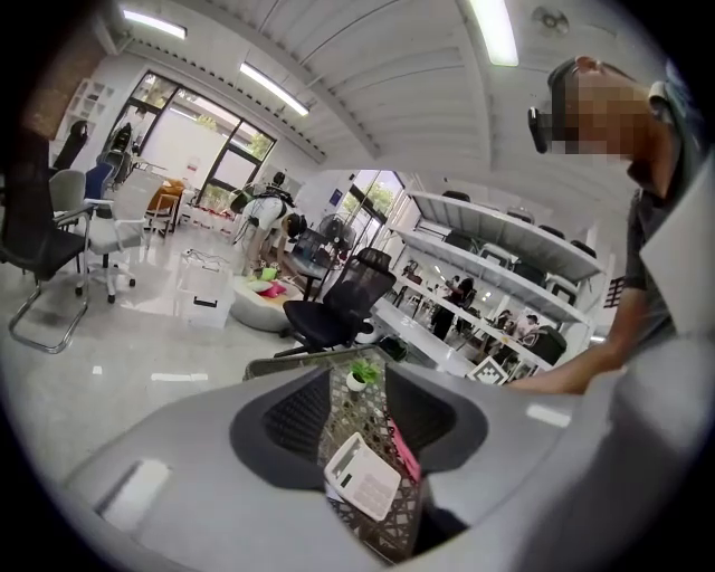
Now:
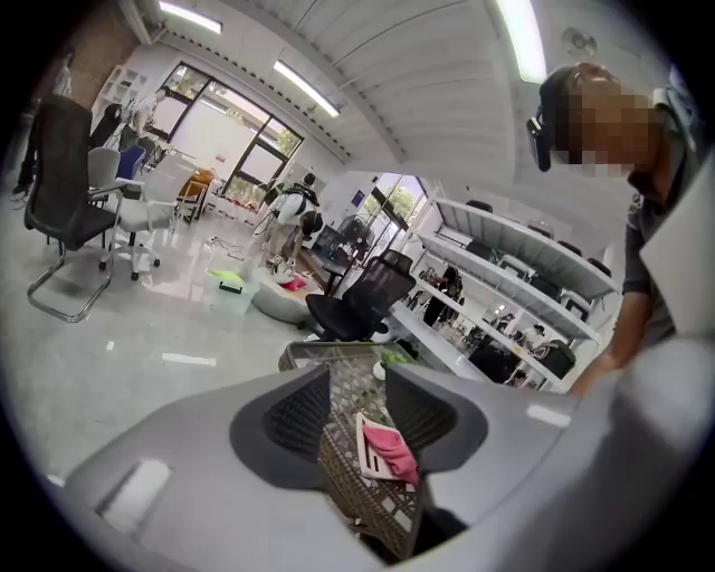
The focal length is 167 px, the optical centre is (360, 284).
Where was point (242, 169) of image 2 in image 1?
[216, 176]
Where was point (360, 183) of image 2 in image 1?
[337, 182]
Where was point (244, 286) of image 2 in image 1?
[219, 299]
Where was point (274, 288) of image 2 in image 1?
[251, 298]
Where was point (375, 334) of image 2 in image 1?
[360, 335]
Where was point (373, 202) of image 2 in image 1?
[352, 200]
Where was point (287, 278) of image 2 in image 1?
[266, 285]
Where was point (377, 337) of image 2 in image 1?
[362, 338]
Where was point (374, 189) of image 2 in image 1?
[352, 187]
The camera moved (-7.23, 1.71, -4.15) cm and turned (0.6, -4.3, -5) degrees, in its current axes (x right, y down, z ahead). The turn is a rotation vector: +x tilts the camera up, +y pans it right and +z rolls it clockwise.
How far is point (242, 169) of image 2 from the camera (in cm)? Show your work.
Same point in image 1: (216, 176)
Lens distortion: too large to triangulate
Depth ~ 281.1 cm
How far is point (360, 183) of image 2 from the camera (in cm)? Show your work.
Same point in image 1: (337, 182)
Lens distortion: too large to triangulate
Depth ~ 442.3 cm
